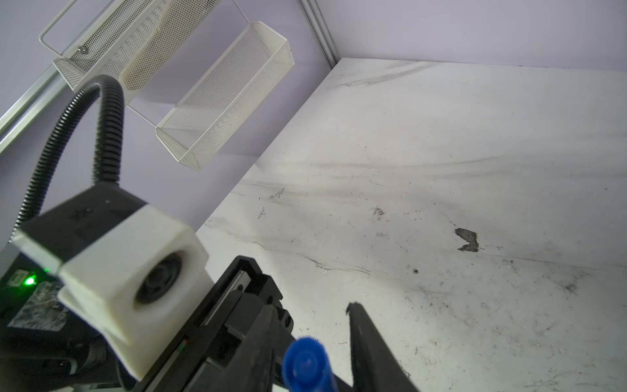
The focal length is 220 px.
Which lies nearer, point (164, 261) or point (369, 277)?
point (164, 261)

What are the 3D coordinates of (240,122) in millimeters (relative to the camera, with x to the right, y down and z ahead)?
(-157, -143, 495)

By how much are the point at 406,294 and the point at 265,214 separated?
33.0 centimetres

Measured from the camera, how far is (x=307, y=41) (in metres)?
0.635

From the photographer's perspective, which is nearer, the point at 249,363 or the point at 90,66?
the point at 249,363

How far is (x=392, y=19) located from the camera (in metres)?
0.456

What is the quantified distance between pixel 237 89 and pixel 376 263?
1.588 feet

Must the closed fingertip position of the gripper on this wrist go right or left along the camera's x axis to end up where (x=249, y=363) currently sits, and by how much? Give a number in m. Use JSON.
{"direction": "left", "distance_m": 0.016}

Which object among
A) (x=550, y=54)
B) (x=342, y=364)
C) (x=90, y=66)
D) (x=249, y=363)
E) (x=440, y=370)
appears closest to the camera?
(x=249, y=363)

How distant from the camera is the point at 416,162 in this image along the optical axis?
36.4 centimetres

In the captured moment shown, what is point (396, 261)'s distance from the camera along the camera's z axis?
308 mm

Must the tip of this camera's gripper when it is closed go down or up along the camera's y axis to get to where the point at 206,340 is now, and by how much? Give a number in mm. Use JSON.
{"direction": "down", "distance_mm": 22}

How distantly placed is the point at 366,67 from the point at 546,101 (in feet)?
1.220

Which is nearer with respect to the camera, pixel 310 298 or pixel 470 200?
pixel 470 200

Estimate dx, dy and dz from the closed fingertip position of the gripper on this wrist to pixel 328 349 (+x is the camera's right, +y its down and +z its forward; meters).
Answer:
(0.027, 0.154, 0.206)

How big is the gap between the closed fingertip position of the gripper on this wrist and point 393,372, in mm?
42

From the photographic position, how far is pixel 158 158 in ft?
1.813

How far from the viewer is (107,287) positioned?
0.200ft

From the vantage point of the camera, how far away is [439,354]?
0.239 m

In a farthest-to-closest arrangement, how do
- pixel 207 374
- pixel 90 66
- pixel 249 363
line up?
pixel 90 66
pixel 207 374
pixel 249 363

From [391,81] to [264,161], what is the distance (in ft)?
1.215

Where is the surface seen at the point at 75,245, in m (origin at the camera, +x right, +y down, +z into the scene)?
(-0.068, 0.015, 0.064)

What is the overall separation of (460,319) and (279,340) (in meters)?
0.236

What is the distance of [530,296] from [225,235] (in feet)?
1.802

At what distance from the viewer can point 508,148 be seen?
0.981 feet

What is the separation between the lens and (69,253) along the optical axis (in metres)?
0.062

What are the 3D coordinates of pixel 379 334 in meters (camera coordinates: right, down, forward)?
(0.024, 0.046, 0.074)
